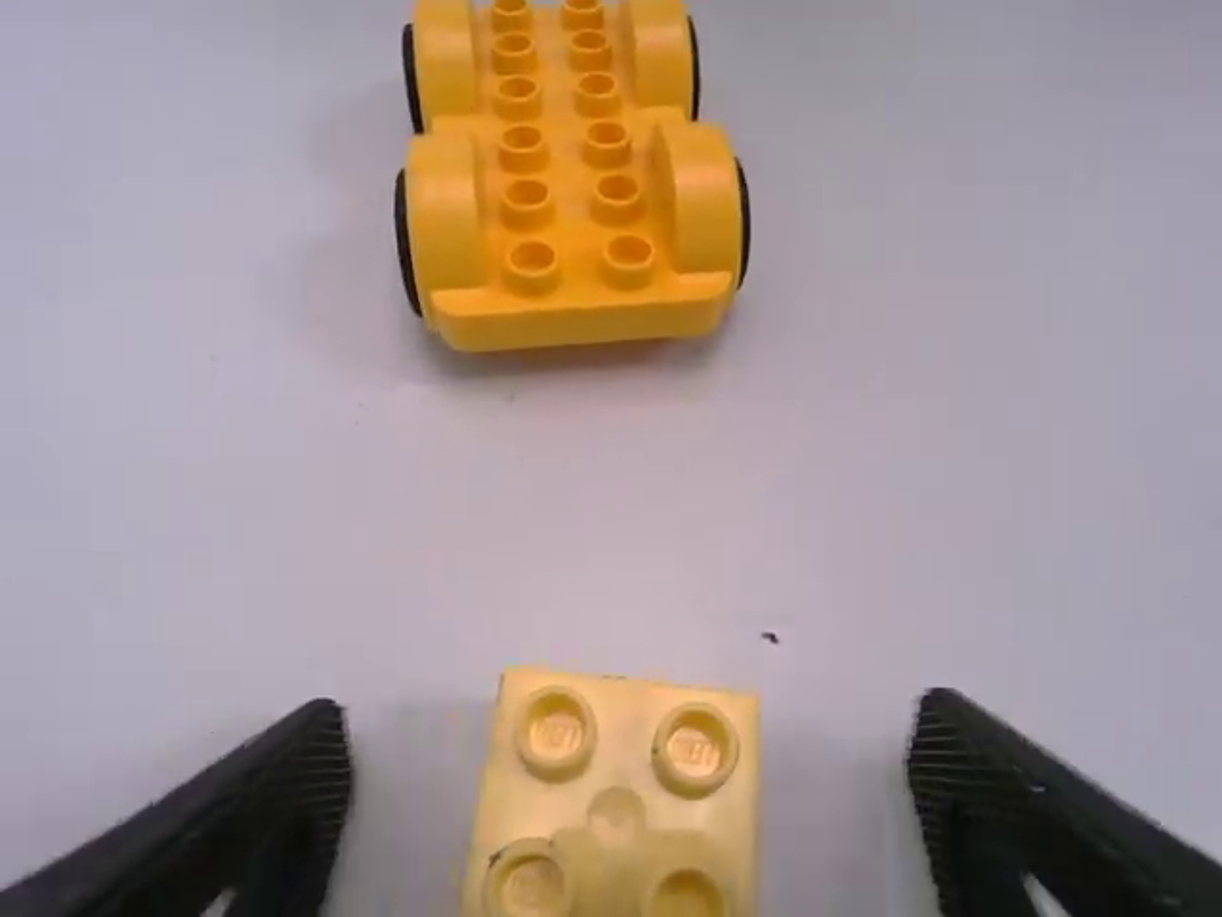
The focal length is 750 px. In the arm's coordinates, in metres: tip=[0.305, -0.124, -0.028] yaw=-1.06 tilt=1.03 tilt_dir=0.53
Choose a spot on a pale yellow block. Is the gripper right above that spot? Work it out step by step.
Pale yellow block: pixel (615, 824)
Where the gripper would land: (631, 736)
Offset right in the image ≈ -0.001 m
Offset up in the image ≈ -0.011 m
Image right, in the arm's axes = (cos(yaw), sin(yaw)) = (cos(-1.06), sin(-1.06)) = (0.489, -0.872)
Image up, in the arm's axes = (-sin(yaw), cos(yaw)) = (0.872, 0.489)
Move = offset right × image right + offset up × image up = -0.001 × (0.489, -0.872) + (-0.011) × (0.872, 0.489) = (-0.010, -0.005) m
Goal = tip + move = (0.305, -0.124) + (-0.010, -0.005) = (0.295, -0.129) m
Length of the move = √((-0.010)² + (-0.005)²) = 0.011 m
Lined up (within 0.02 m)? 0.011 < 0.02, so yes
